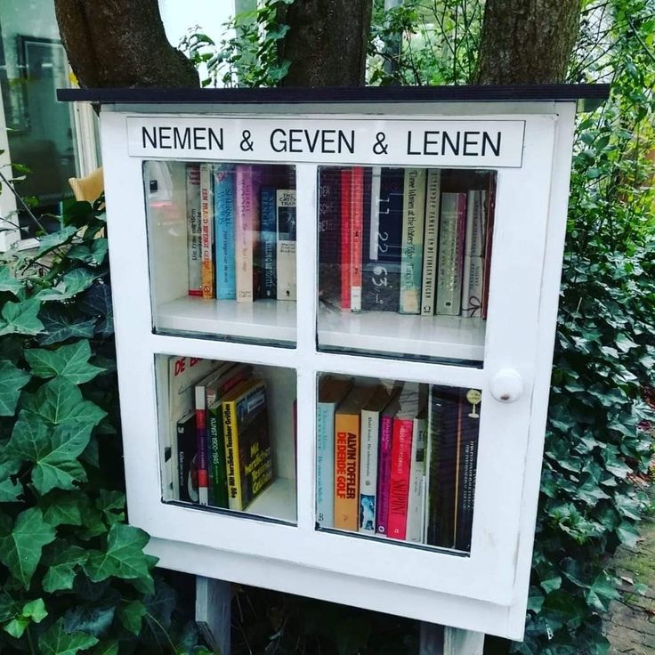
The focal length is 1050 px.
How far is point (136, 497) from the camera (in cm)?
152.4
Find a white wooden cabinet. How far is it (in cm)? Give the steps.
Location: (344, 335)
Opposite edges: (300, 91), (393, 611)
Apparent span = √((393 - 300)² + (611 - 91)²) = 528 px
Real span ≈ 70.0 cm
Depth = focal length × real span / apparent span = 1050 × 70.0 / 528 = 139.2 cm
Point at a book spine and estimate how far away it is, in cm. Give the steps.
Location: (430, 243)
Opposite edges: (426, 314), (433, 168)
Apparent span = √((433 - 426)² + (314 - 168)²) = 146 px
Real span ≈ 19.7 cm
Depth = focal length × real span / apparent span = 1050 × 19.7 / 146 = 141.7 cm
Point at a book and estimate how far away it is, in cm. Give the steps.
Location: (401, 460)
Opposite edges: (394, 538), (408, 382)
Apparent span = √((408 - 394)² + (538 - 382)²) = 157 px
Real span ≈ 22.2 cm
Depth = focal length × real span / apparent span = 1050 × 22.2 / 157 = 148.5 cm
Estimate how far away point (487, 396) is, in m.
1.342
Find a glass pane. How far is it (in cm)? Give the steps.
Location: (405, 261)
Opposite edges: (400, 168), (408, 355)
Apparent span = √((408 - 400)² + (355 - 168)²) = 187 px
Real span ≈ 25.0 cm
Depth = focal length × real span / apparent span = 1050 × 25.0 / 187 = 140.4 cm
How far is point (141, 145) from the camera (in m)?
1.398
